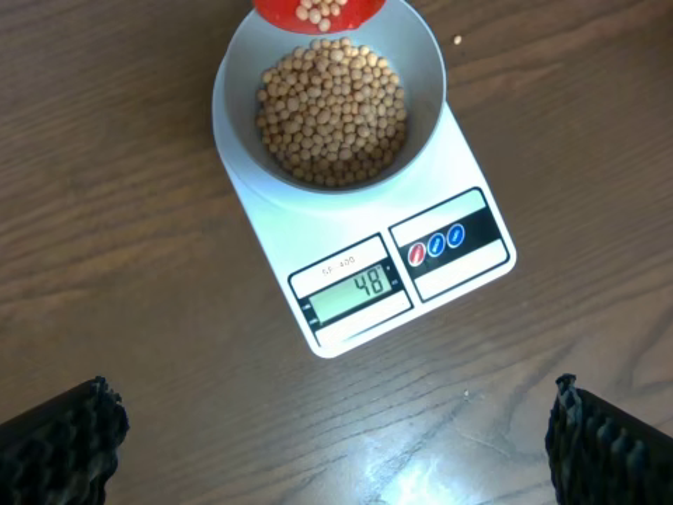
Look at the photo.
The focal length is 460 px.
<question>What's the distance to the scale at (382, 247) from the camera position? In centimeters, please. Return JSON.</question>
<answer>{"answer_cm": 29.9}</answer>
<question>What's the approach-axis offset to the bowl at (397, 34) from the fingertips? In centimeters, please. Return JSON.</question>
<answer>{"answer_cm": 22.1}</answer>
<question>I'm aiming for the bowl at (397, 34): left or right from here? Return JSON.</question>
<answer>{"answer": "right"}</answer>
